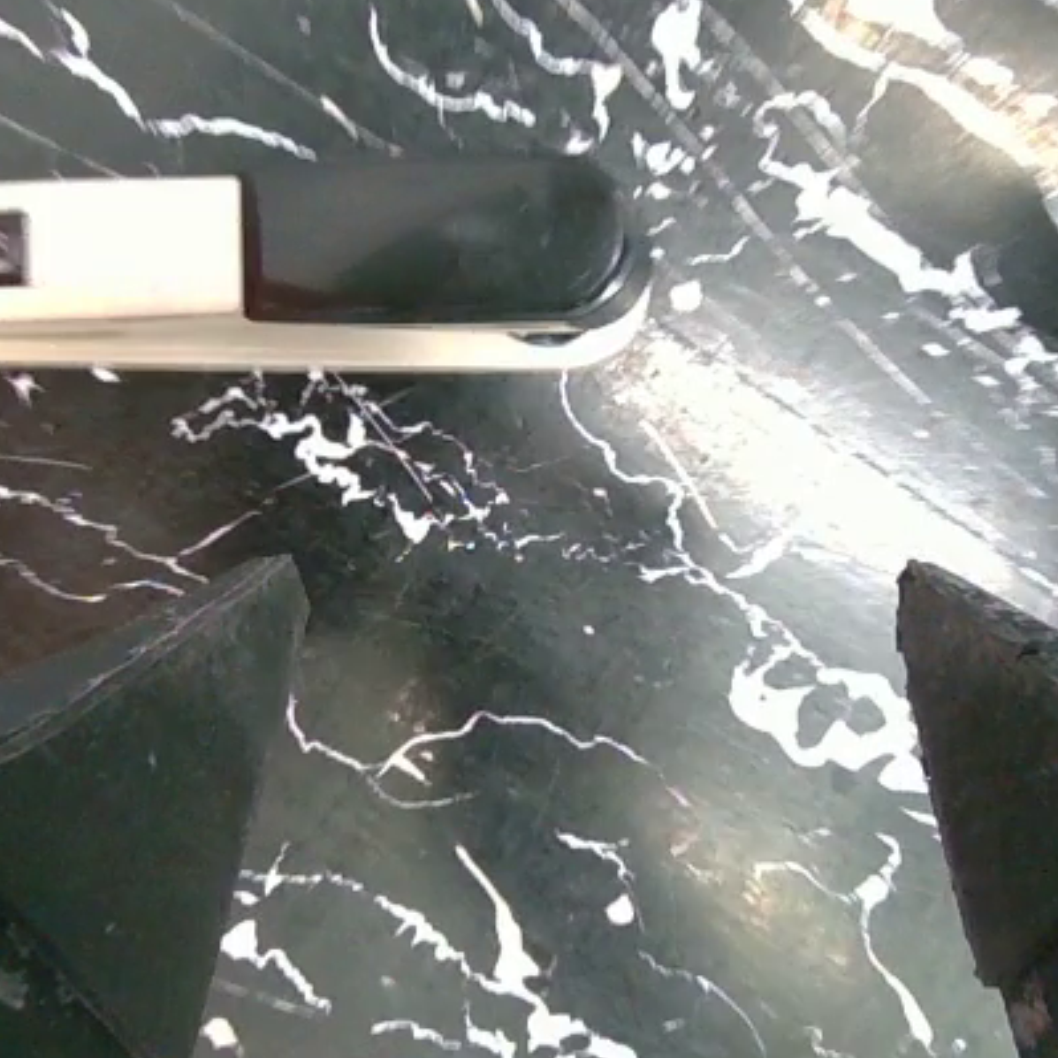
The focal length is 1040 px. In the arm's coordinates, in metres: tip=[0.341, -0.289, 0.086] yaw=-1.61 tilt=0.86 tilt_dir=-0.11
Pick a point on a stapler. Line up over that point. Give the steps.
Stapler: at (364, 261)
Going straight down, the gripper lands at: (563, 541)
Offset right in the image: about -0.035 m
Offset up in the image: about 0.049 m
Image right, in the arm's axes = (cos(yaw), sin(yaw)) = (cos(-1.61), sin(-1.61)) = (-0.039, -0.999)
Image up, in the arm's axes = (-sin(yaw), cos(yaw)) = (0.999, -0.039)
Move = offset right * image right + offset up * image up = -0.035 * (-0.039, -0.999) + 0.049 * (0.999, -0.039) = (0.050, 0.033) m
New position = tip + move = (0.341, -0.289) + (0.050, 0.033) = (0.391, -0.256) m
Distance to move = sqrt(0.050^2 + 0.033^2) = 0.060 m
Lined up to begin with (within 0.02 m)? 0.060 >= 0.02, so no
